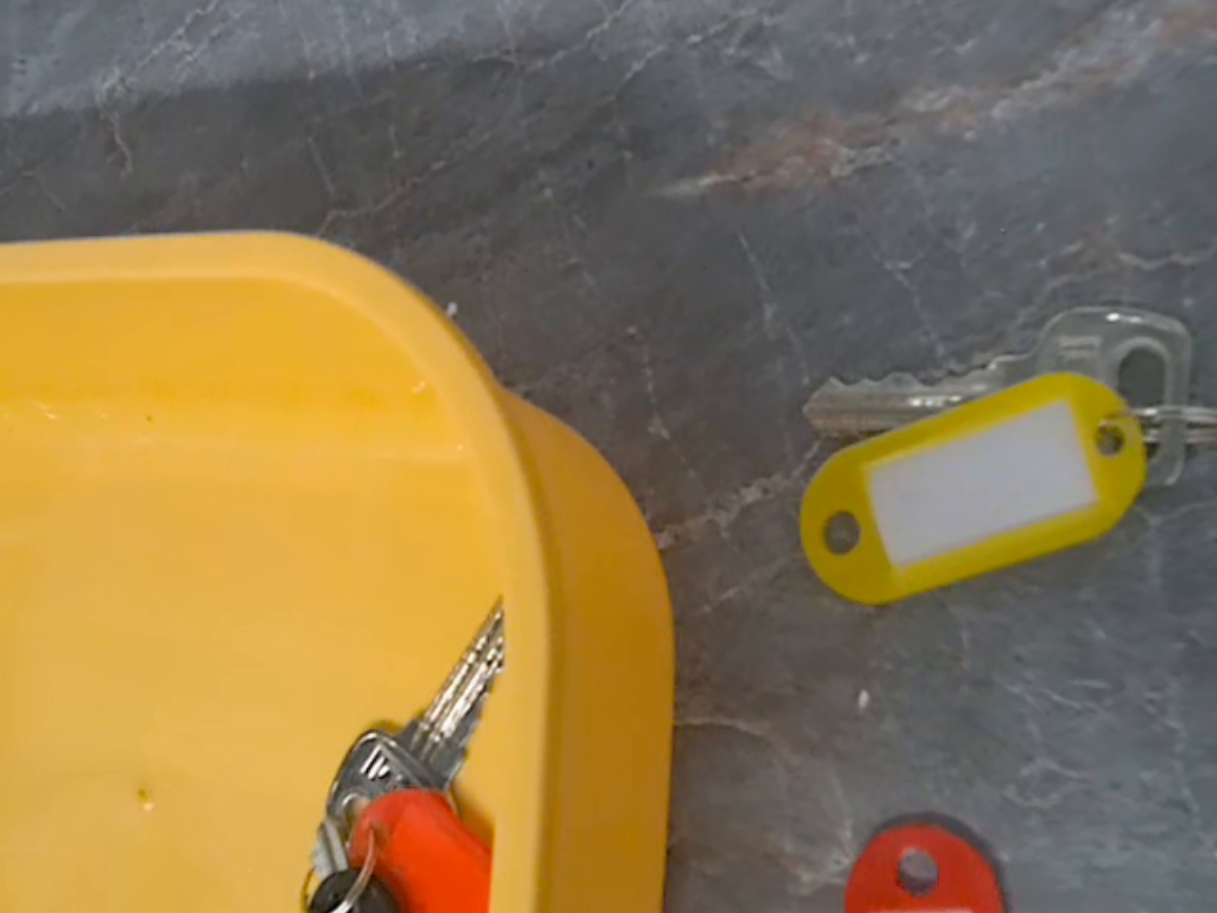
Figure out the length of the yellow-tagged key at <1002, 479>.
49mm
Could you tell me the width of the yellow-tagged key at <1002, 479>?
22mm
Where along the depth axis is the red-tagged key at <926, 912>, counting from the camera?
178mm
How far away does the yellow-tagged key at <1002, 479> sit from the point where this was shot?
177mm
